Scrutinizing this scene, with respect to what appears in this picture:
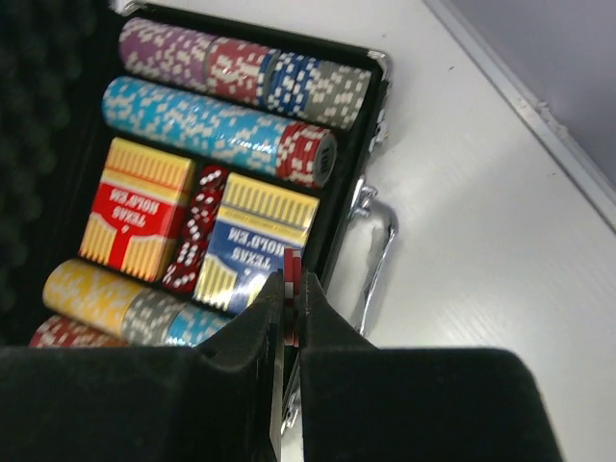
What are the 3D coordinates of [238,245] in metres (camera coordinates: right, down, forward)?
(-0.049, 0.009, 0.259)

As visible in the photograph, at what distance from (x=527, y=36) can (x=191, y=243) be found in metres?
0.279

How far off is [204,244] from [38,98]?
147 millimetres

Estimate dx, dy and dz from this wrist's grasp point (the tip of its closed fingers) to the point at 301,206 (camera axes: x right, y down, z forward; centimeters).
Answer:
(0.0, -3.7, 10.4)

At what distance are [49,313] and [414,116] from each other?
308 millimetres

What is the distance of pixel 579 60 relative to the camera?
0.810 ft

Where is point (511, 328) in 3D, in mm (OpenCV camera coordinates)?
(138, 66, 258)

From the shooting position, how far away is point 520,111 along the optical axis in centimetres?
26.1

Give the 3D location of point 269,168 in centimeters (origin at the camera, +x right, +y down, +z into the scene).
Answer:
(-2.8, -4.3, 25.2)

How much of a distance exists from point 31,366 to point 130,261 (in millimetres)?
263

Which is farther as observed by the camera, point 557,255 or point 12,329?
point 12,329

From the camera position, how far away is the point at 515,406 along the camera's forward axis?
0.031 meters

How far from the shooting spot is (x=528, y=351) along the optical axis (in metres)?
0.255

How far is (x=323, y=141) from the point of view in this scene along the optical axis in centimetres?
24.4

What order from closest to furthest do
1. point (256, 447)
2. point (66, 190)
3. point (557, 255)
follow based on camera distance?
1. point (256, 447)
2. point (557, 255)
3. point (66, 190)

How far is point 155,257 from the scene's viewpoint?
26.9cm

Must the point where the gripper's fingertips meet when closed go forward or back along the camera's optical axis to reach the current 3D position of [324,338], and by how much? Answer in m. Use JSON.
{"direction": "back", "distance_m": 0.065}

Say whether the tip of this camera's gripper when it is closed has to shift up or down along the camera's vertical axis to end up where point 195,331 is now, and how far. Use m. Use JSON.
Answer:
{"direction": "down", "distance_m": 0.046}

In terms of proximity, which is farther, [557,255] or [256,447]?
[557,255]

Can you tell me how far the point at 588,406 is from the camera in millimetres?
248

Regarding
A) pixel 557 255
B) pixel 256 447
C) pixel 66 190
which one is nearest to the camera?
pixel 256 447

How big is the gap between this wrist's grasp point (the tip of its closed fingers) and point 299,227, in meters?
0.106

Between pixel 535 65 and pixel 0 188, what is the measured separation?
372mm

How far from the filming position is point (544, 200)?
256 millimetres

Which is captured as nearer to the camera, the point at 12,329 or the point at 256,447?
the point at 256,447

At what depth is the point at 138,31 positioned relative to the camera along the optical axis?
0.262 metres

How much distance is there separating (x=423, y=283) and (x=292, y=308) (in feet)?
0.592
